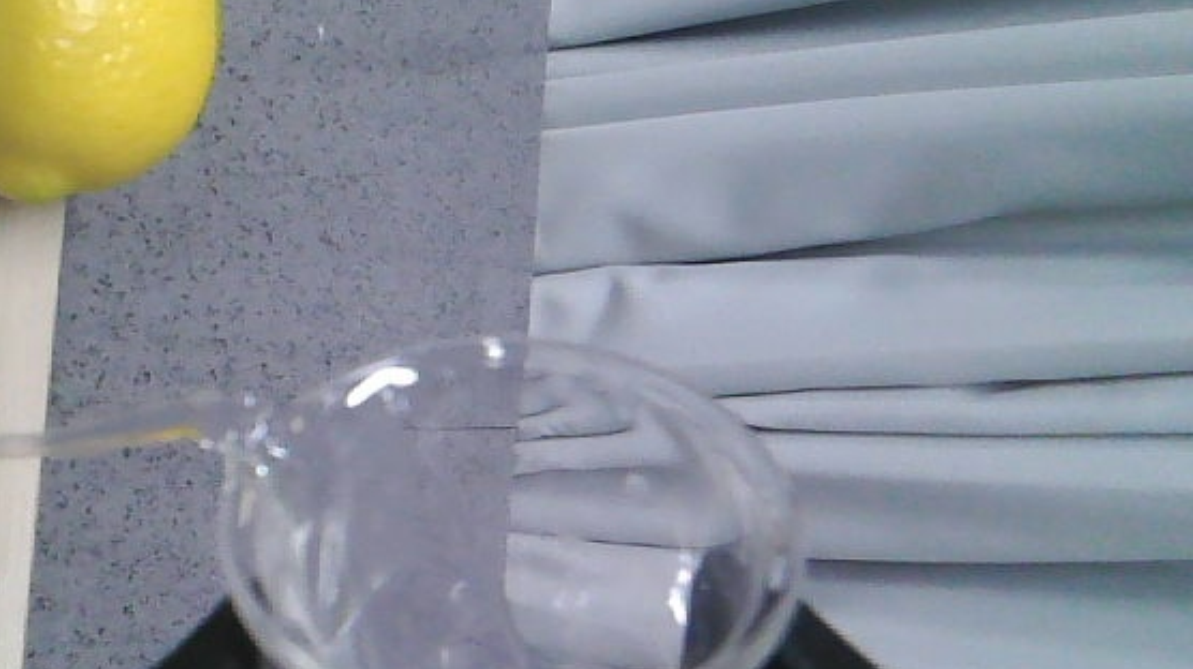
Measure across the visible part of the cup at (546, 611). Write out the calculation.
Actual size: about 5.0 cm
Opposite edges: (239, 611), (790, 611)
Size in the image = 790 - 239 = 551 px
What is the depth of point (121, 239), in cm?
32.0
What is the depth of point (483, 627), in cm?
12.3
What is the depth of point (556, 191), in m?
0.567
